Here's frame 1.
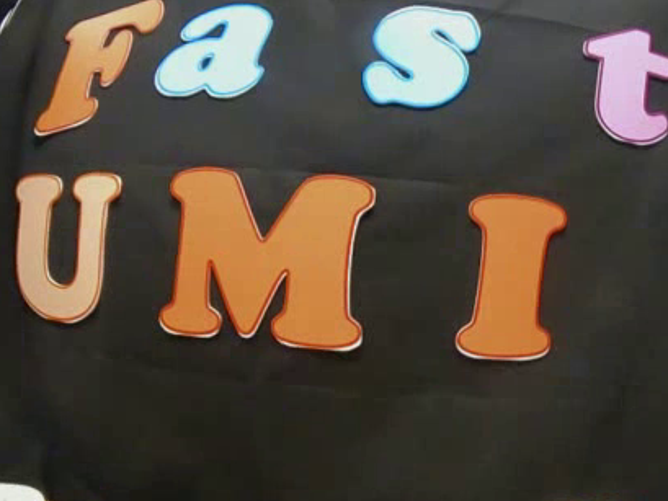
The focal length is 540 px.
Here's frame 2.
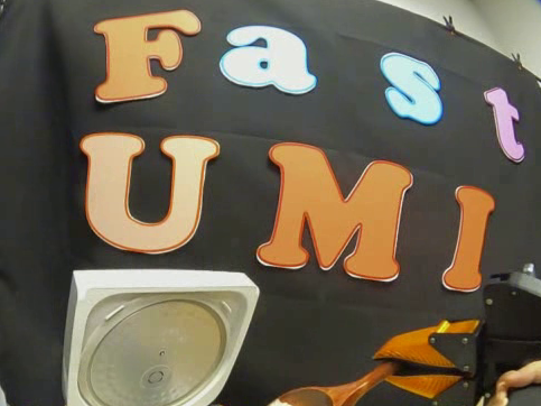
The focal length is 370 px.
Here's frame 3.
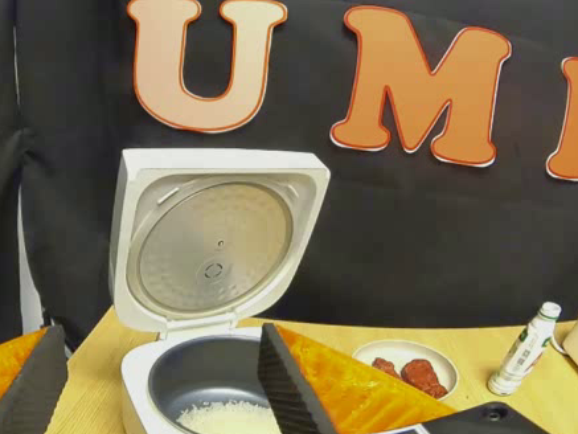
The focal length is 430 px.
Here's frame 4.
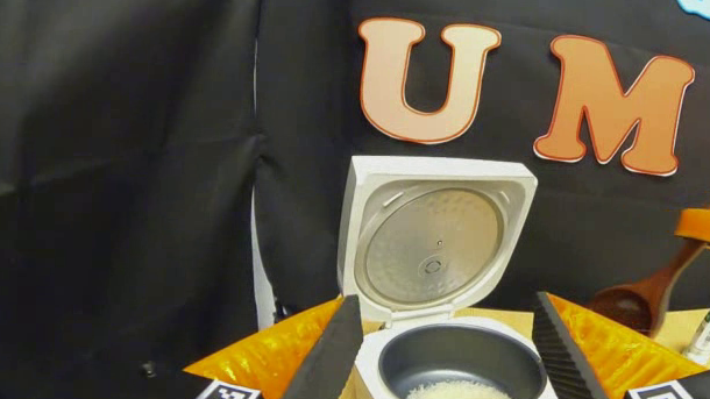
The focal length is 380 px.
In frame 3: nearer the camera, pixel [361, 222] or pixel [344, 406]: pixel [344, 406]
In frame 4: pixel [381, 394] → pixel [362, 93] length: 0.707 m
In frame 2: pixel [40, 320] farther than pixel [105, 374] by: 0.434 m
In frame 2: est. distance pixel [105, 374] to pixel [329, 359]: 0.652 m
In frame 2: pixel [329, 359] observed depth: 0.812 m
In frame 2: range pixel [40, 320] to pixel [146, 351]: 0.629 m
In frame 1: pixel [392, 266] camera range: 0.877 m
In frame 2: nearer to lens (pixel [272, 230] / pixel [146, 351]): pixel [146, 351]
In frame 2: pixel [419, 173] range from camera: 0.908 m
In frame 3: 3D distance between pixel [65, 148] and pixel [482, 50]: 0.956 m
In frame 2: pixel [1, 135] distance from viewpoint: 0.737 m
